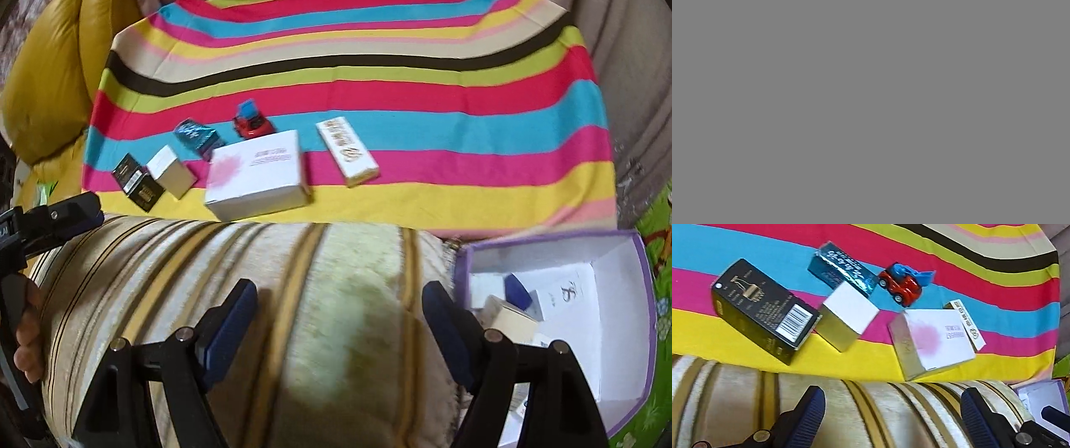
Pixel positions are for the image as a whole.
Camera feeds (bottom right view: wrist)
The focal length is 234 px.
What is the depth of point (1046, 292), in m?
0.474
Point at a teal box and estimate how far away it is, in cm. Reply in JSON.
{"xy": [842, 268], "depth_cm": 21.9}
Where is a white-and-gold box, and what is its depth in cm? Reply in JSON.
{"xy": [848, 317], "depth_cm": 17.8}
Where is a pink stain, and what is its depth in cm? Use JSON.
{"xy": [934, 343], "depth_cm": 23.2}
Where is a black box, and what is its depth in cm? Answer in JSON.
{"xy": [764, 309], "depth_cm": 14.7}
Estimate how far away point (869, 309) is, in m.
0.192
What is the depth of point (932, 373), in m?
0.244
